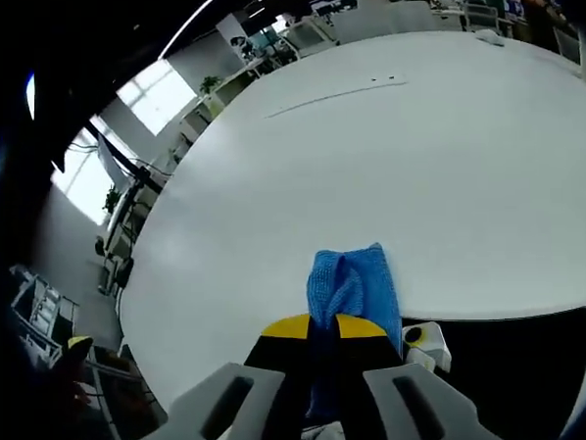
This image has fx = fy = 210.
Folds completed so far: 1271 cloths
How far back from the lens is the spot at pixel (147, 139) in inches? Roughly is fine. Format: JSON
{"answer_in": 141}

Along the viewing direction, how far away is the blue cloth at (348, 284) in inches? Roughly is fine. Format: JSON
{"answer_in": 5}

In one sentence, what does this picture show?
A robot gripper with yellow-marked fingers is at a blue cloth by the edge of a white table, with an office-like room in the background.

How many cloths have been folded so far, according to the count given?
1271 cloths

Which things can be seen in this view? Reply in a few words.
Gripper, blue cloth, white table, windows, plants, chairs

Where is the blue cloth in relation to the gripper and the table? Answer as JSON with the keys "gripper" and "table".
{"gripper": "between or just beyond the fingertips", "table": "at the edge of the white tabletop"}

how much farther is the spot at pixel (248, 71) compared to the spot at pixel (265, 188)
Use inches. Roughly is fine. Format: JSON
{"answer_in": 116}

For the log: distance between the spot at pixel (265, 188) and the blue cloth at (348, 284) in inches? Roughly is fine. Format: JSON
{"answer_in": 6}

